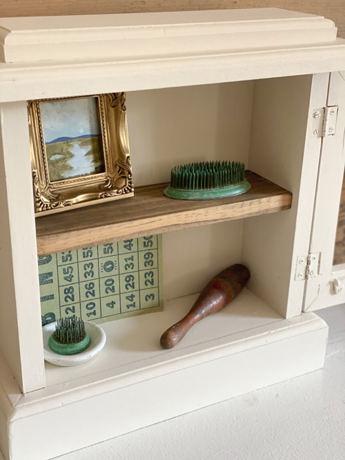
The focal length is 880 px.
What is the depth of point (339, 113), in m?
0.908
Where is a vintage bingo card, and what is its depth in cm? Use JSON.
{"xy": [103, 281], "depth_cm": 96.7}
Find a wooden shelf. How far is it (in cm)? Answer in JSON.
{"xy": [152, 214], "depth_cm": 87.3}
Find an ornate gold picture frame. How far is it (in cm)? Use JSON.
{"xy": [79, 152], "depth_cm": 87.4}
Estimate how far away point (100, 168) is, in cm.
88.9
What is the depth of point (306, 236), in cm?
95.2
